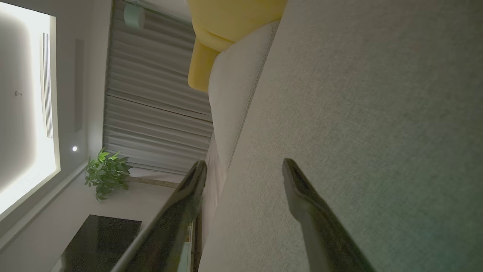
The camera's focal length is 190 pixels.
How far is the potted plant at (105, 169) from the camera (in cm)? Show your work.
Actual span ≈ 68.2 cm
Endpoints: (98, 153), (114, 190)
Span in pixels = √((114 - 98)² + (190 - 153)²) = 40 px
Depth = focal length · actual span / span in pixels = 190 · 68.2 / 40 = 323.9 cm
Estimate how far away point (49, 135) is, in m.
2.589
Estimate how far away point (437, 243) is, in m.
0.089
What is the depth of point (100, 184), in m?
2.990
